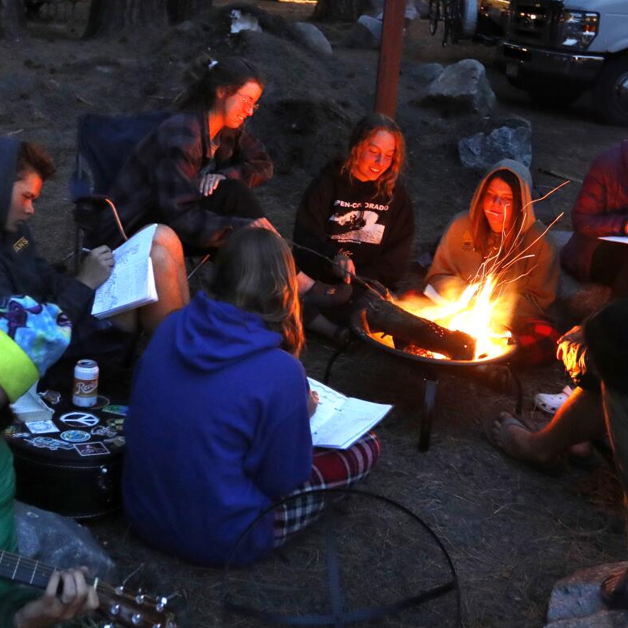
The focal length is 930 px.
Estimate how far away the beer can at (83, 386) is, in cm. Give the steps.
Endpoints: (87, 359), (84, 407)
True span ≈ 17.3 cm
Apparent span = sqrt((87 - 84)^2 + (407 - 359)^2) = 48 px
Depth = focal length * true span / apparent span = 930 * 17.3 / 48 = 335.2 cm
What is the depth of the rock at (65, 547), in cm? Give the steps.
Endpoints: (15, 529), (114, 563)
True span ≈ 30.4 cm
Apparent span = sqrt((114 - 15)^2 + (563 - 529)^2) = 105 px
Depth = focal length * true span / apparent span = 930 * 30.4 / 105 = 269.3 cm
